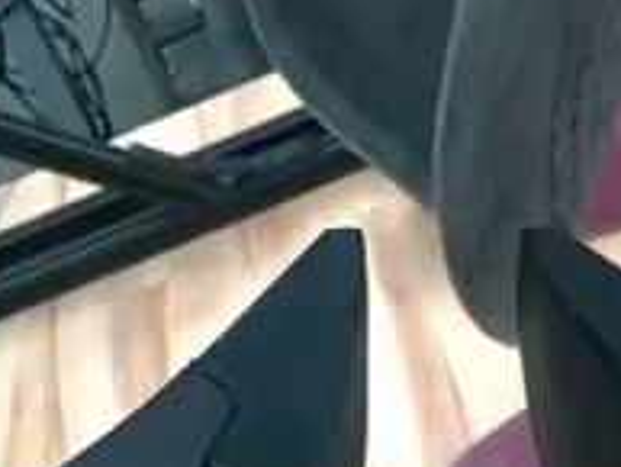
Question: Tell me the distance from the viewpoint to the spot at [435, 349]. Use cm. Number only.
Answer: 48.4

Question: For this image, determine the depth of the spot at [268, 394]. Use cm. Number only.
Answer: 7.2

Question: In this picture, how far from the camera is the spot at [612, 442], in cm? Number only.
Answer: 8.3

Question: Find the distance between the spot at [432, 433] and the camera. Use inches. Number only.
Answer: 17.5

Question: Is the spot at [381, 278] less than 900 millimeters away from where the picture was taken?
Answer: Yes

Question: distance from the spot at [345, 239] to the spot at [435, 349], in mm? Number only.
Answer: 387

